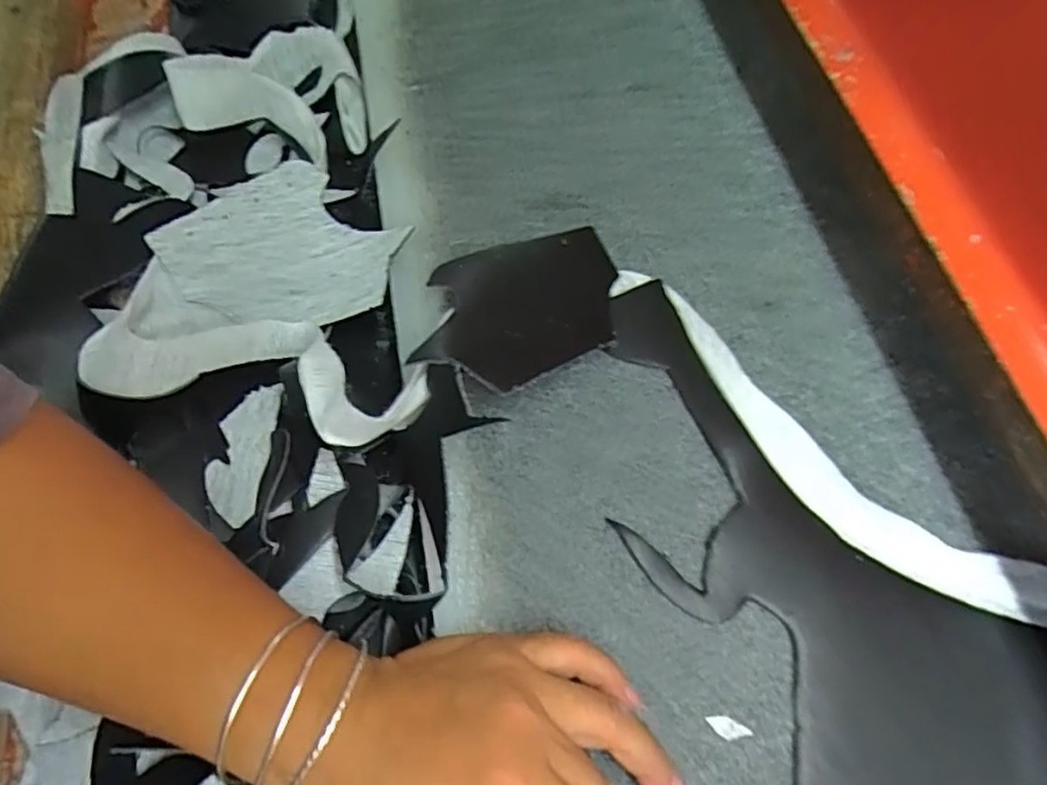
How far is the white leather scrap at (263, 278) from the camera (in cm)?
35.0
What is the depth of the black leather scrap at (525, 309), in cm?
35.2
